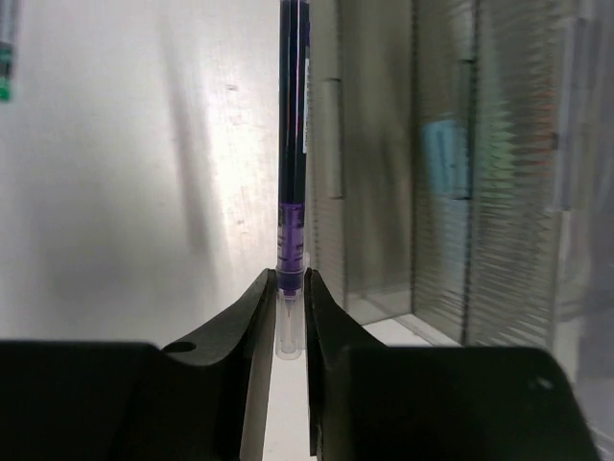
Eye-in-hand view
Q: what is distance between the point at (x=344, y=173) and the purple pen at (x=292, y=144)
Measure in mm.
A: 169 mm
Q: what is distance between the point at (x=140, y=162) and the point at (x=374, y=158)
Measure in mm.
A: 167 mm
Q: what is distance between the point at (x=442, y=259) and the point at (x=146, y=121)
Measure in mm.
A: 200 mm
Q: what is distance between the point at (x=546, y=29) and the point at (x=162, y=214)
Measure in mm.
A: 223 mm
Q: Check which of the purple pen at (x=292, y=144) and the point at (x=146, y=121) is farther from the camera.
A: The point at (x=146, y=121)
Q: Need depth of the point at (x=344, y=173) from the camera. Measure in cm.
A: 28.6 cm
